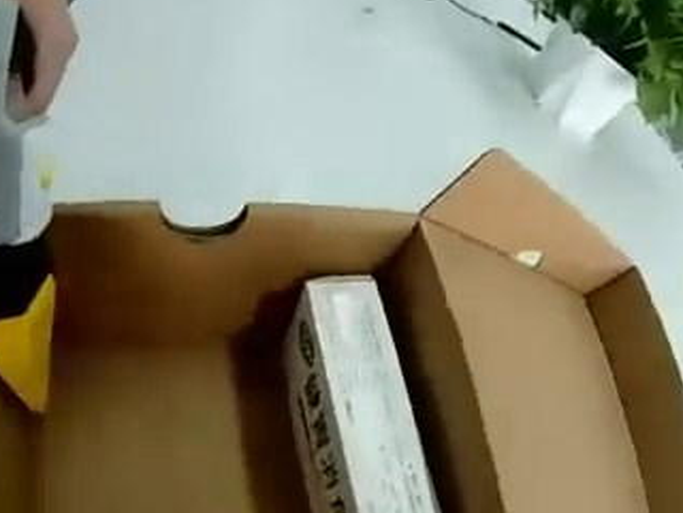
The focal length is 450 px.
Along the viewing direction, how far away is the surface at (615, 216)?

Close to 46.3 cm.

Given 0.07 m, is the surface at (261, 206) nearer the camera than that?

no

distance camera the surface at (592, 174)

Looks like 50.8 cm.

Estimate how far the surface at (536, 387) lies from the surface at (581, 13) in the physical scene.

About 52.2 cm.

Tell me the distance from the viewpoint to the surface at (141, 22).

The depth is 38.7 cm.

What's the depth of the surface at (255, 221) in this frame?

The depth is 14.2 cm.

